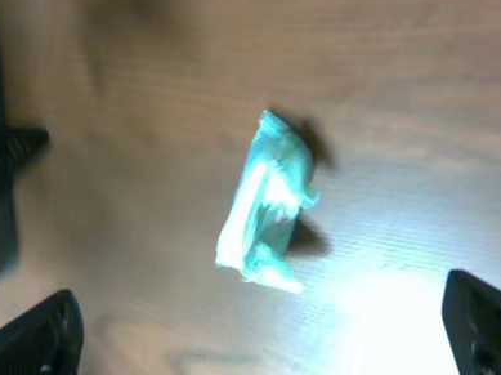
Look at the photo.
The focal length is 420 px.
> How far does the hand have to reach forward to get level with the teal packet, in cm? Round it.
18
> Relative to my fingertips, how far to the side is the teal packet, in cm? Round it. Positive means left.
-2
